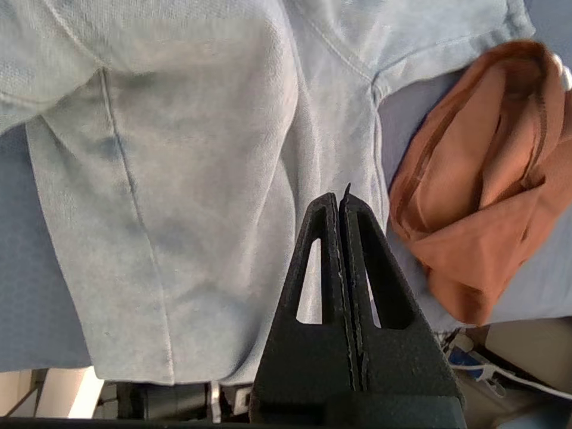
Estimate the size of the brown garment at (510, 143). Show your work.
True size ~ 20.4 cm
Edge pixels: (423, 263), (560, 77)
Size in the image = sqrt((560 - 423)**2 + (263 - 77)**2) = 231 px
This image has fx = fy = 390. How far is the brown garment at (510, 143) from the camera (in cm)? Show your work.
Distance = focal length * true size / size in the image = 390 * 20.4 / 231 = 34.4 cm
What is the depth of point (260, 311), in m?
0.286
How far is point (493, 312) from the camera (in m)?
0.569
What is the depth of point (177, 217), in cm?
24.7
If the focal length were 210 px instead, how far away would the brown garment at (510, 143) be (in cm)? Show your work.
Distance = focal length * true size / size in the image = 210 * 20.4 / 231 = 18.5 cm
